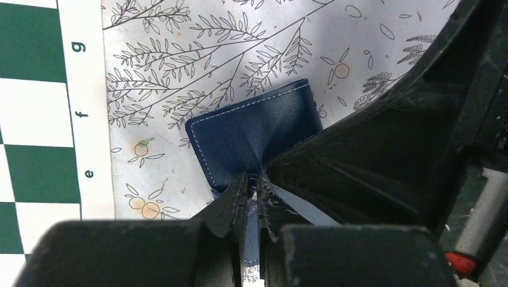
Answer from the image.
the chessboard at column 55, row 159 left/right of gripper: left
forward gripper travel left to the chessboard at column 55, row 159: 0.9 cm
